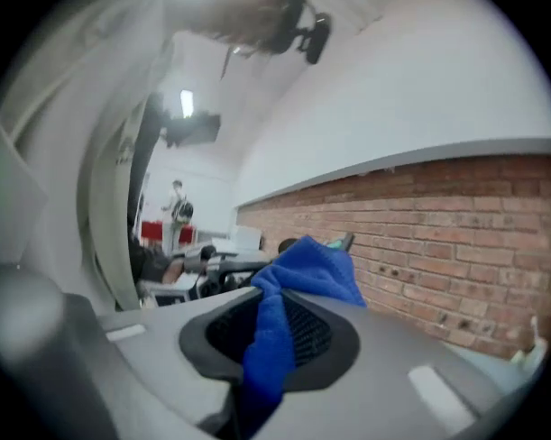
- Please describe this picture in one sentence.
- A wide-angle wrist camera view shows a grey gripper with a piece of blue fabric between its black fingers, in a room with a partly brick wall and some equipment in the background.
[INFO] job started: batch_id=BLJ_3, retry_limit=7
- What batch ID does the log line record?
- The batch ID is BLJ_3.
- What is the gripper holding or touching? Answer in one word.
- Cloth
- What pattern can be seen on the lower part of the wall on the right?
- It has rows of reddish-brown bricks separated by lighter mortar lines.
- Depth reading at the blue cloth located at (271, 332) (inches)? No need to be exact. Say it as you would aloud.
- three inches
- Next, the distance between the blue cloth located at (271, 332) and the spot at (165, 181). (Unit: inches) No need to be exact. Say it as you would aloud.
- one hundred seventy-one inches
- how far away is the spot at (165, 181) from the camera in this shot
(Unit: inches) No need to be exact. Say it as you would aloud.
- one hundred nineteen inches
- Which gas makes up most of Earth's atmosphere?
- Nitrogen
